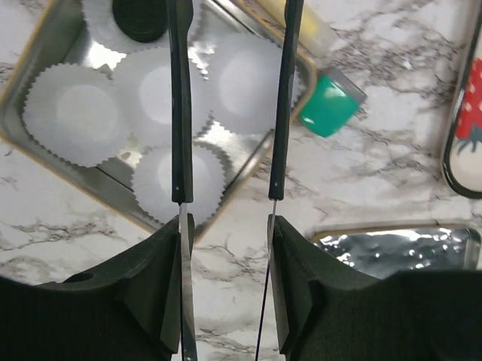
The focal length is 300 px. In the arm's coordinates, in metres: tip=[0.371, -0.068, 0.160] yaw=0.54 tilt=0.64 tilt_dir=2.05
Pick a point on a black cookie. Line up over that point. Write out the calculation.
Black cookie: pixel (139, 19)
Where the gripper would land: (230, 169)
Offset right in the image ≈ -0.069 m
Offset up in the image ≈ 0.126 m
Image right, in the arm's axes = (cos(yaw), sin(yaw)) = (cos(0.54), sin(0.54)) = (0.858, 0.514)
Image up, in the arm's axes = (-sin(yaw), cos(yaw)) = (-0.514, 0.858)
Move = offset right * image right + offset up * image up = -0.069 * (0.858, 0.514) + 0.126 * (-0.514, 0.858) = (-0.124, 0.073) m
New position = tip + move = (0.371, -0.068) + (-0.124, 0.073) = (0.247, 0.005) m
Distance to move = sqrt((-0.124)^2 + 0.073^2) = 0.144 m
Lined up before the move (within 0.02 m)? 0.144 >= 0.02, so no
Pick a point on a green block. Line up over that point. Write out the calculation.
Green block: pixel (327, 113)
Where the gripper would land: (230, 169)
Offset right in the image ≈ 0.085 m
Offset up in the image ≈ 0.053 m
Image right, in the arm's axes = (cos(yaw), sin(yaw)) = (cos(0.54), sin(0.54)) = (0.858, 0.514)
Image up, in the arm's axes = (-sin(yaw), cos(yaw)) = (-0.514, 0.858)
Move = offset right * image right + offset up * image up = 0.085 * (0.858, 0.514) + 0.053 * (-0.514, 0.858) = (0.046, 0.089) m
New position = tip + move = (0.371, -0.068) + (0.046, 0.089) = (0.417, 0.021) m
Distance to move = sqrt(0.046^2 + 0.089^2) = 0.100 m
Lined up before the move (within 0.02 m)? 0.100 >= 0.02, so no
